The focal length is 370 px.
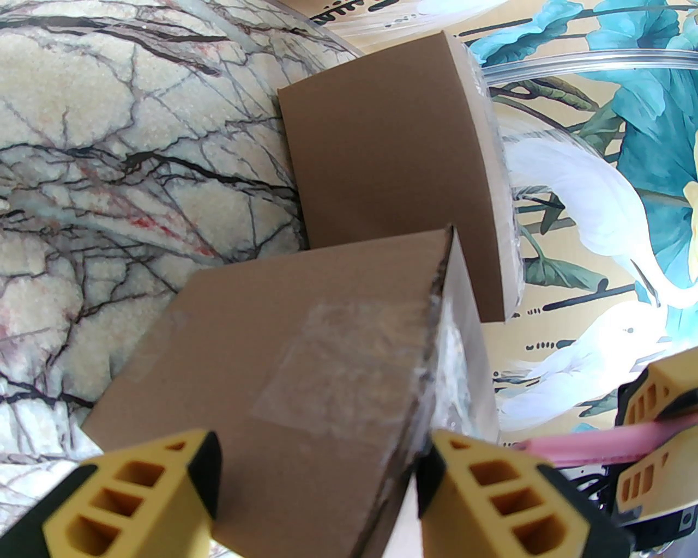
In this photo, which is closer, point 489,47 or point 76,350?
point 76,350

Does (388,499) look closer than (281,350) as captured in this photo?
Yes

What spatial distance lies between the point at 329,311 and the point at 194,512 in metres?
0.083

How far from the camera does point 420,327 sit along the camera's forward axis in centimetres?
10.7

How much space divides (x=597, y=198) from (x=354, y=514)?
81.3cm

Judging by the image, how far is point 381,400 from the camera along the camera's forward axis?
9.3 cm

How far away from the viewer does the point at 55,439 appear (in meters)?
0.134

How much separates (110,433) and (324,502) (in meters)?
0.116

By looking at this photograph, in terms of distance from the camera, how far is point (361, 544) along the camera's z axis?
62 millimetres

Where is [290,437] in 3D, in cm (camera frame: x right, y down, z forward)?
(-0.8, 4.8, 9.6)

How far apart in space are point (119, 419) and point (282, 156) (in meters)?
0.253

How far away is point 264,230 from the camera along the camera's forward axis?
28.9cm

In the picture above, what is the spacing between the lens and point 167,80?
0.217 metres

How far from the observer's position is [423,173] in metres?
0.254

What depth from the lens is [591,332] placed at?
2.074 feet

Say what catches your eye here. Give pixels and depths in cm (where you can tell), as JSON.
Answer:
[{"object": "bench", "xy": [82, 163], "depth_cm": 16.7}, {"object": "pink bar", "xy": [578, 447]}]

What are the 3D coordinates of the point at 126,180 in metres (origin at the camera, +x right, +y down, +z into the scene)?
(-0.114, -0.053, 0.192)
